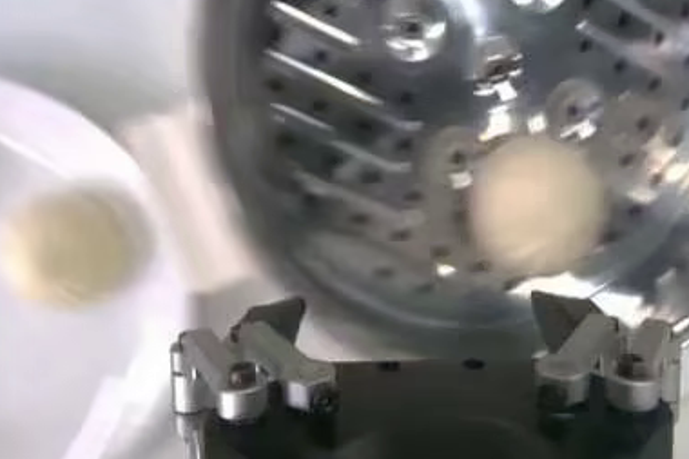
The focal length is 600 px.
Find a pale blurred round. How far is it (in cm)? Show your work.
Pixel: (532, 202)
Opposite edges: (531, 136), (542, 273)
Span in the image = sqrt((542 - 531)**2 + (273 - 136)**2) = 137 px
True span ~ 7.1 cm
Distance from the camera = focal length * true span / span in the image = 600 * 7.1 / 137 = 31.1 cm
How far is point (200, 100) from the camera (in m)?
0.231
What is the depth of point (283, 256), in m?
0.268
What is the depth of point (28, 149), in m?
0.410
